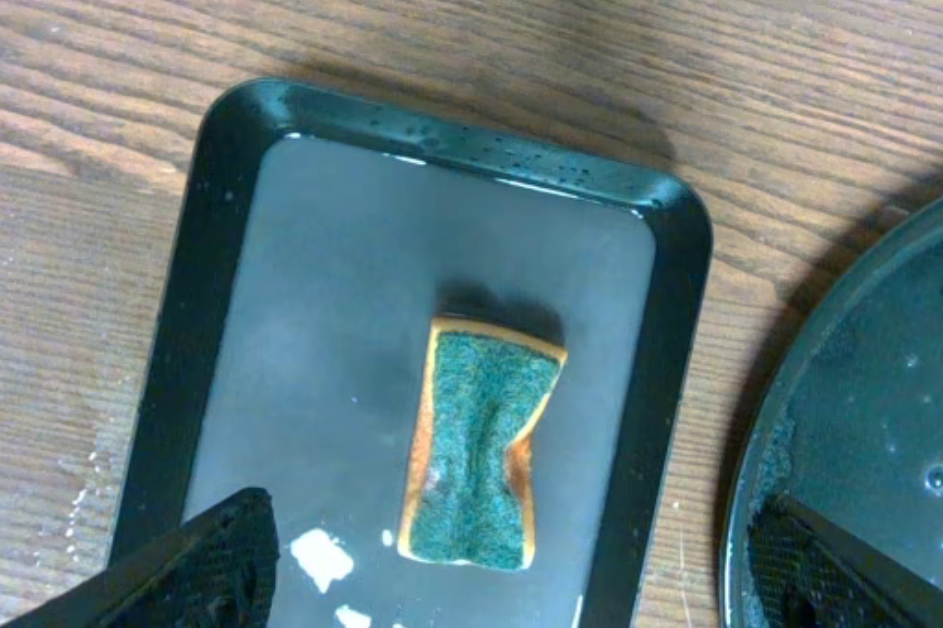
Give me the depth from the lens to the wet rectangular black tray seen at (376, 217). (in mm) That's 249 mm.
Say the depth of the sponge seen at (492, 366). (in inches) Somewhere near 8.8 in.
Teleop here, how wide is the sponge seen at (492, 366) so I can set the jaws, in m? I'd say 0.044 m.
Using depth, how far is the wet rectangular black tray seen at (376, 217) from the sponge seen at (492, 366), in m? They're about 0.081 m apart.
